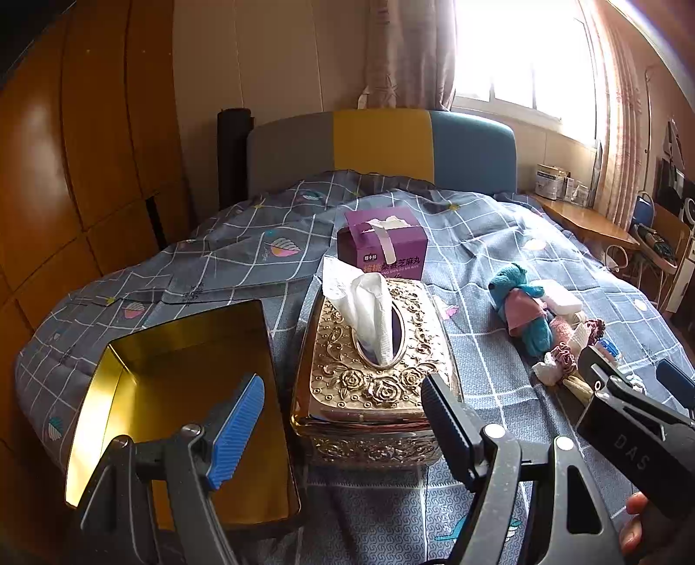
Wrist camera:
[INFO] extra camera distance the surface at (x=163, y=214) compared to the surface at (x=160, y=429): 80 centimeters
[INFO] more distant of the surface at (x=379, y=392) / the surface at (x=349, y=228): the surface at (x=349, y=228)
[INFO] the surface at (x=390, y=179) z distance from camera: 90 centimeters
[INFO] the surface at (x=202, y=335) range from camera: 36 centimeters
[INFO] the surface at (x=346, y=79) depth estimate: 92 centimeters
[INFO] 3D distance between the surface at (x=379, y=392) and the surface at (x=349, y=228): 21 centimeters
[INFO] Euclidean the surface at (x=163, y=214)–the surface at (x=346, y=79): 110 centimeters
